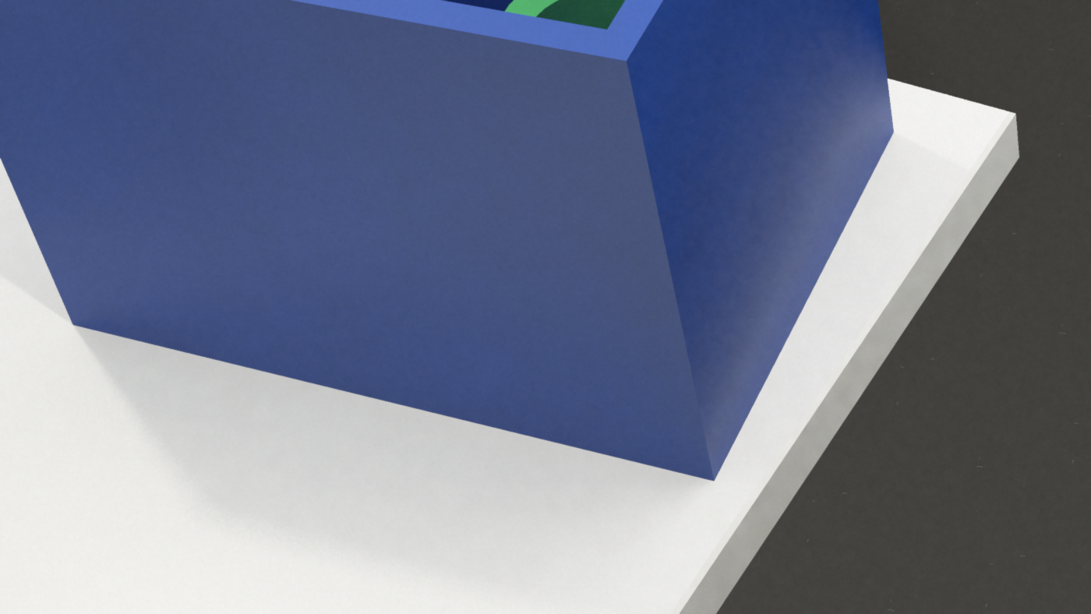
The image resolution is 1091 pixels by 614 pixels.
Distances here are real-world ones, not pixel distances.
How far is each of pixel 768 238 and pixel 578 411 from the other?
0.100 metres

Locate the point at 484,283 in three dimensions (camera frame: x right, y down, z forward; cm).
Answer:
(-2.3, -0.9, 107.7)

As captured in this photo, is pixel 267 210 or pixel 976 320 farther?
pixel 976 320

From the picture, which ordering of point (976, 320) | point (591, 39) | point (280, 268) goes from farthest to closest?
point (976, 320)
point (280, 268)
point (591, 39)

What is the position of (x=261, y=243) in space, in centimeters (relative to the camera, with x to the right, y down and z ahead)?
(-11.1, -2.5, 112.2)

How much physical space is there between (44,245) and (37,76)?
108 millimetres

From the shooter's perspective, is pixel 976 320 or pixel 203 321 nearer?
pixel 203 321

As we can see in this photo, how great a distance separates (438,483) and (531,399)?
5.1 centimetres

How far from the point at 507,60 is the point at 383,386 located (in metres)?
0.224

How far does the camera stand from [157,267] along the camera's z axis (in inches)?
45.94

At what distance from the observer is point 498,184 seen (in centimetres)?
102.9

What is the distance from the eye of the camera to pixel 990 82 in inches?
99.41

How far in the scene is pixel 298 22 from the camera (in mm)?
1010

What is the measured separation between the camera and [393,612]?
1.091m

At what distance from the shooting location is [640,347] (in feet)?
3.492

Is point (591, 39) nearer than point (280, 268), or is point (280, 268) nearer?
point (591, 39)

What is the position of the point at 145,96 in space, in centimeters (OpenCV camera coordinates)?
(-15.1, -8.0, 108.3)

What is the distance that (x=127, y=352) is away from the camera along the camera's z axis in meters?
1.212

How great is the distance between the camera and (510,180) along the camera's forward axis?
1.024 m

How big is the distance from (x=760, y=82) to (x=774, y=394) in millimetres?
136

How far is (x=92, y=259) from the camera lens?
1.184 m

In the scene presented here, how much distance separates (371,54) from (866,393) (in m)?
1.347

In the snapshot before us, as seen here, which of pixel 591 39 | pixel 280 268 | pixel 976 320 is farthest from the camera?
pixel 976 320
